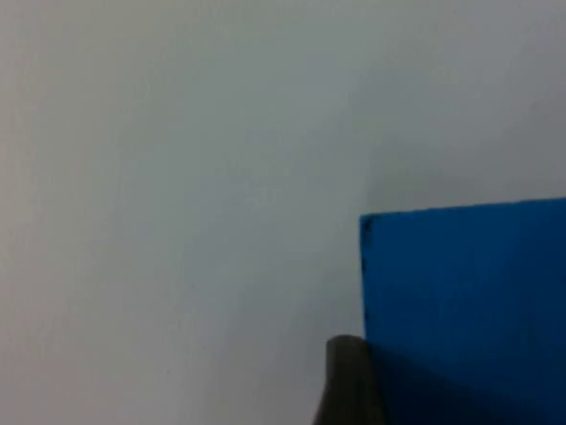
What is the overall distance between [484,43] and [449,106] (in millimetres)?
24

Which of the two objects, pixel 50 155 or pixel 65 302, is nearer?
pixel 65 302

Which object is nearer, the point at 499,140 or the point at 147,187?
the point at 499,140

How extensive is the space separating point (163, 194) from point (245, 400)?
0.076 meters

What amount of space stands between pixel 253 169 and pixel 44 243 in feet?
0.266

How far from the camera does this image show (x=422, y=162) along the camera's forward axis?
0.183m

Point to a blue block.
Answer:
(475,312)

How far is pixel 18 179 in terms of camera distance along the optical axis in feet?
0.729

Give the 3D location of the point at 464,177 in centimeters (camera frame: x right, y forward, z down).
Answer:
(5.5, 17.9, -1.1)

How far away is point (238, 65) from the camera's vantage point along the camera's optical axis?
213 millimetres

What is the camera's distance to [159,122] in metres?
0.214

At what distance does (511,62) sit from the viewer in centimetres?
18.7

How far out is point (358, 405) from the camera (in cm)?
8.8

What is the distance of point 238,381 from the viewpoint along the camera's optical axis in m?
0.176

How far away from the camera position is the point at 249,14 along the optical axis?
0.219m

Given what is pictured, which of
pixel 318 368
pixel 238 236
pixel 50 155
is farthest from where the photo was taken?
pixel 50 155

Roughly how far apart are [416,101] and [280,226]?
0.197ft

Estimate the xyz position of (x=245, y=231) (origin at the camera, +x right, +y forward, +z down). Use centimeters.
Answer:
(-1.2, 19.1, 0.6)
